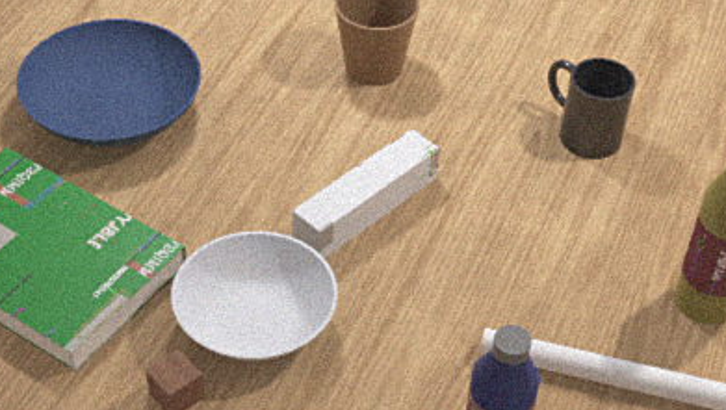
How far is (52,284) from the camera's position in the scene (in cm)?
125.7

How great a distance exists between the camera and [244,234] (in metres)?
1.293

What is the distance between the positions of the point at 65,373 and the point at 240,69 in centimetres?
44.5

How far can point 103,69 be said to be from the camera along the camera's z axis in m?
1.499

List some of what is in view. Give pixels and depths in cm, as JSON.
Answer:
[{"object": "bowl", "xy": [108, 82], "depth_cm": 149.1}, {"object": "mug", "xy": [589, 115], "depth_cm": 139.7}]

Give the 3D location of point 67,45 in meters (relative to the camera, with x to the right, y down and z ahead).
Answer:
(-0.323, -0.174, 1.489)

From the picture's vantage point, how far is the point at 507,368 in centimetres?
106.3

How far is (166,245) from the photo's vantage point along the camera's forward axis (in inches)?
50.99

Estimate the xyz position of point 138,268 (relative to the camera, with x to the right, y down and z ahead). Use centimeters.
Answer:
(-21.1, 5.9, 127.5)

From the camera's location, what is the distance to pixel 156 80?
4.887 feet

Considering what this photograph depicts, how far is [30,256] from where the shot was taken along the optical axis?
1.280m

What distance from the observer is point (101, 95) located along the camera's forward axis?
1476 mm
